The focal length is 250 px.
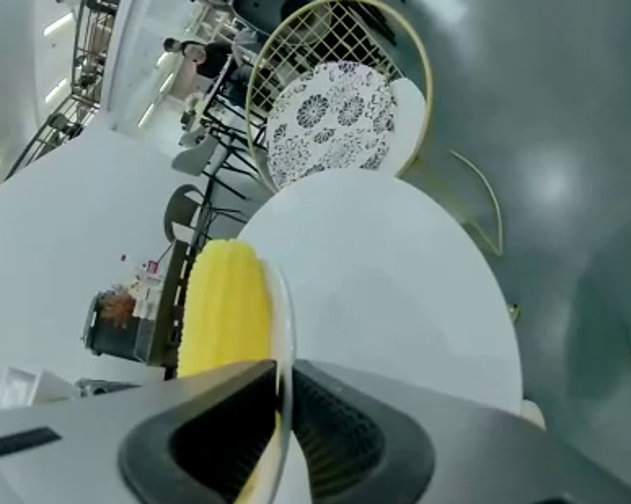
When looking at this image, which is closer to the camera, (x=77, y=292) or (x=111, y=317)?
(x=111, y=317)

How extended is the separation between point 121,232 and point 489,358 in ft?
10.01

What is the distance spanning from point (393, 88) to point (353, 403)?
61.4 centimetres

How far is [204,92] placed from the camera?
2.07m

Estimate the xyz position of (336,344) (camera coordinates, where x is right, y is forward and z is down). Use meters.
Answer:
(0.020, 0.213, 0.083)

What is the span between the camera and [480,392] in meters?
0.12

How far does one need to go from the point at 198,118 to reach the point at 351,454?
8.930ft

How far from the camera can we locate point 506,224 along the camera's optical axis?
0.65m

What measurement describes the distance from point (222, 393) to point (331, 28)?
0.75 m

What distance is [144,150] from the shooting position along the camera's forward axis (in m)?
2.73

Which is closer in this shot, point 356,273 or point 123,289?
point 356,273

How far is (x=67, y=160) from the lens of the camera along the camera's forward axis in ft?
6.60

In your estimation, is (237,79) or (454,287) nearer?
(454,287)

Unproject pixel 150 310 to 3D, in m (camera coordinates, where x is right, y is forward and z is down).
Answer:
(-0.898, 1.165, 0.332)

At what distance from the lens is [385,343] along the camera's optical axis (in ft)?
0.58

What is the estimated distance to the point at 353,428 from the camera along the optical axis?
0.238 feet

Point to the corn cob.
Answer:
[222, 312]

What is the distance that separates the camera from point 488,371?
12.1 centimetres
